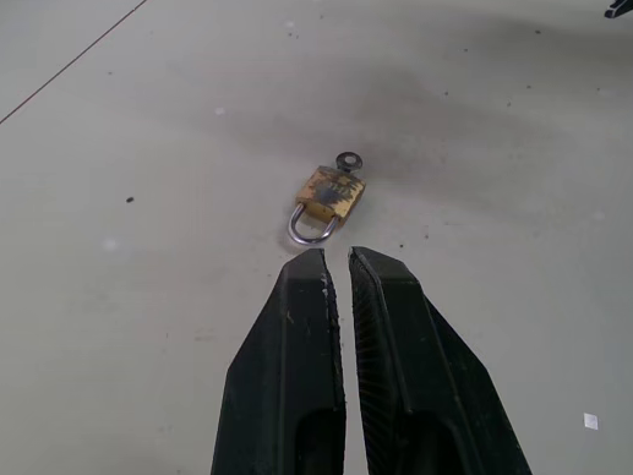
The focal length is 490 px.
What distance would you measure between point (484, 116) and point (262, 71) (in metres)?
0.122

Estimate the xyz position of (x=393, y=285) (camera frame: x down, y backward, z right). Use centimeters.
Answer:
(0.8, -7.7, 1.2)

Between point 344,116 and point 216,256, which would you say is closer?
point 216,256

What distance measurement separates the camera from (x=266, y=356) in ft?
0.220

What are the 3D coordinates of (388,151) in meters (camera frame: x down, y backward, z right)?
(-0.042, -0.236, 0.035)

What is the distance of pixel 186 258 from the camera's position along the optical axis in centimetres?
19.4

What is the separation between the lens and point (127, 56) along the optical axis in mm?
274

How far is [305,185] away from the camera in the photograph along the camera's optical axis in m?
0.211

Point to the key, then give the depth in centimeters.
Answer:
[349,159], 23.2 centimeters

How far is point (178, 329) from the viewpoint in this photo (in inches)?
6.92

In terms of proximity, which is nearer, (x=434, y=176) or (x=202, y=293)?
(x=202, y=293)

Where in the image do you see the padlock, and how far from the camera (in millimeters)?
(328, 197), 207 millimeters

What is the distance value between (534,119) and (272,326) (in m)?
0.228

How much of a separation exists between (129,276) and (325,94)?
0.140 metres

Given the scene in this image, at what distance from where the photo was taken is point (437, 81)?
0.268 meters

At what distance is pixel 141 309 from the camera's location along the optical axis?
0.588 feet

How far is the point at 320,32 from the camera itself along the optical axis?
11.50 inches

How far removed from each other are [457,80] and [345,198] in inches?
4.50

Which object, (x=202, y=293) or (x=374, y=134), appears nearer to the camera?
(x=202, y=293)
